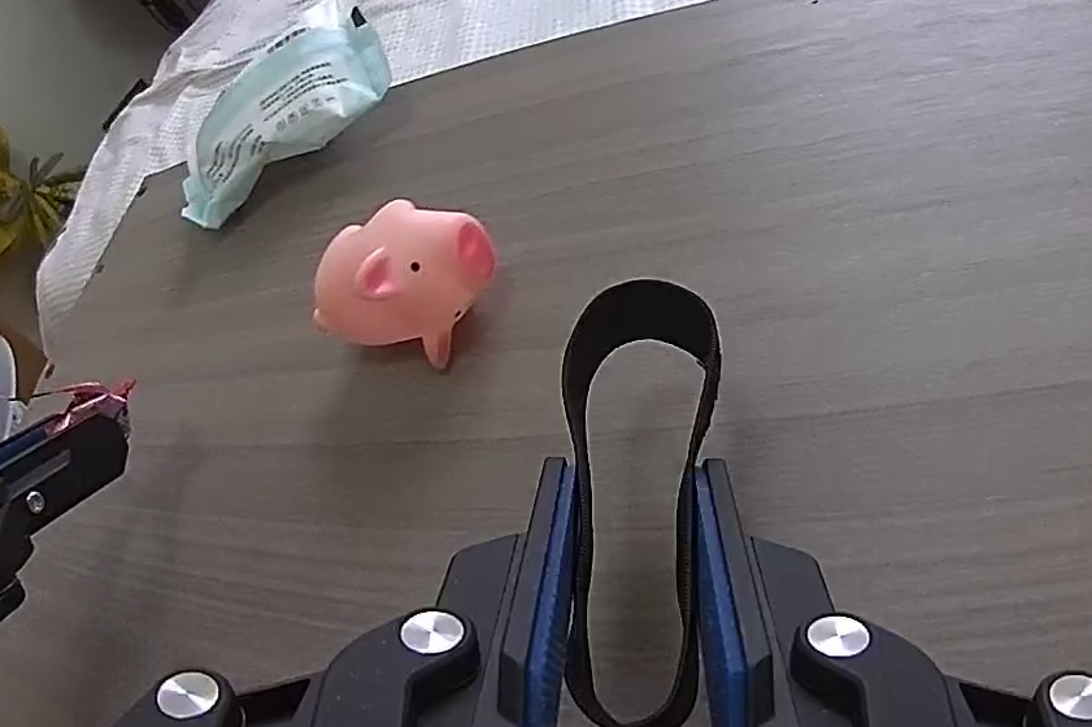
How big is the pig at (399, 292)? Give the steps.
Actual size ≈ 3.4 cm
Edge pixels: (384, 346), (423, 209)
Size in pixels = √((423 - 384)² + (346 - 209)²) = 142 px
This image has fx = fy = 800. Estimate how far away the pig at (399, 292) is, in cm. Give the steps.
Distance from the camera = focal length · actual size / size in pixels = 800 · 3.4 / 142 = 19.2 cm
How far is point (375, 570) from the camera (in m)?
0.164
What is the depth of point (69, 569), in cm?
20.4
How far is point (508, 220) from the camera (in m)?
0.219
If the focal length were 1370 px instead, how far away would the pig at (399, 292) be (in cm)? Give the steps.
Distance from the camera = focal length · actual size / size in pixels = 1370 · 3.4 / 142 = 32.8 cm
